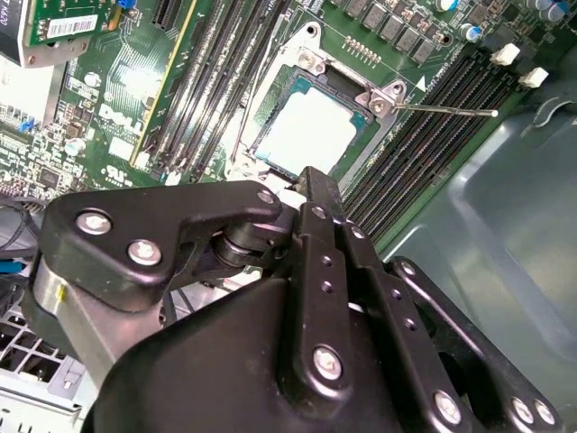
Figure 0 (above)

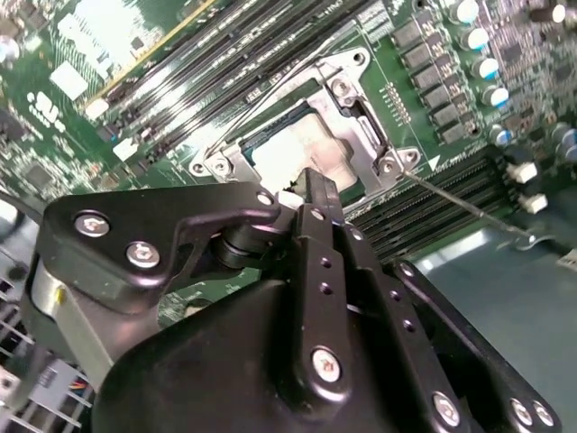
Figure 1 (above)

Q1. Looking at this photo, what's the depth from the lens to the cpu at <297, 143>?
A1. 17.1 centimeters

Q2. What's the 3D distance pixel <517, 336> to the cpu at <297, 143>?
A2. 13.1 centimeters

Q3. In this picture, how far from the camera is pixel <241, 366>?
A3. 6.6 centimeters

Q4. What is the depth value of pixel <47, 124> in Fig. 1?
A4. 17.5 centimeters

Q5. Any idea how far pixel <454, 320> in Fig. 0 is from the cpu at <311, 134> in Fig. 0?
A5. 12.9 centimeters

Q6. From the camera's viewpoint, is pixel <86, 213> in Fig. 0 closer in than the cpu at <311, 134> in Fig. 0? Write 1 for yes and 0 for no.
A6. 1

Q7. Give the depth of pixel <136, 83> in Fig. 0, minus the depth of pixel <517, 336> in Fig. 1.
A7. 4.5 centimeters

